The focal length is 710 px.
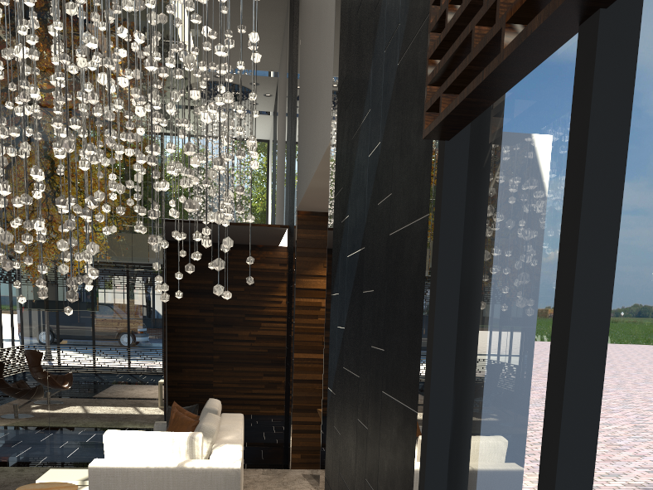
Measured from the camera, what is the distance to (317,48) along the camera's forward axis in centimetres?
595

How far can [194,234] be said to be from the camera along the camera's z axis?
11.5ft

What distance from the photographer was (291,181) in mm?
9040

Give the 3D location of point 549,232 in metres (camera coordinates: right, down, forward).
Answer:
(0.37, -0.02, 1.22)

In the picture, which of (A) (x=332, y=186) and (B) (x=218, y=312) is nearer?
(A) (x=332, y=186)

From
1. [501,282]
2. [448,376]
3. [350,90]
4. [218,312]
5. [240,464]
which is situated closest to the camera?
[501,282]

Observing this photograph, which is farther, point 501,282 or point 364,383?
point 364,383

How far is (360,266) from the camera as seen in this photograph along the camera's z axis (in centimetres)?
329

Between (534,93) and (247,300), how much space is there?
35.7 ft

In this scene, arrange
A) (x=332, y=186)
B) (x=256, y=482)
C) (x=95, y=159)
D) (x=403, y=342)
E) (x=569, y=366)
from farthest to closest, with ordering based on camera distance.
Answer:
(x=256, y=482)
(x=332, y=186)
(x=95, y=159)
(x=403, y=342)
(x=569, y=366)

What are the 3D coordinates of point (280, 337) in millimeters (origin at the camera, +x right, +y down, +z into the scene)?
(-774, 1505, 12046)

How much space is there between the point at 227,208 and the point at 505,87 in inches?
75.4

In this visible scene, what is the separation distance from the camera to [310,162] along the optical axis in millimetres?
6282

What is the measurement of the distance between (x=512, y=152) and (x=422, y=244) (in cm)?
72

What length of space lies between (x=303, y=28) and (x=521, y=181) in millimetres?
6557

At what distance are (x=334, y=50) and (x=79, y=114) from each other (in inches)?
171

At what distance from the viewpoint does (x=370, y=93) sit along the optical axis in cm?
327

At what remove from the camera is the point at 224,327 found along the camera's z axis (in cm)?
1197

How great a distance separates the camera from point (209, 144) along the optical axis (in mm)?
9255

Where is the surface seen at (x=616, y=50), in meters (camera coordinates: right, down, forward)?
(0.37, -0.24, 1.01)

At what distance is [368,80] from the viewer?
3335mm

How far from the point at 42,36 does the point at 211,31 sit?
5438 millimetres

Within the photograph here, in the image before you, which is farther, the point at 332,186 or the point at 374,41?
the point at 332,186
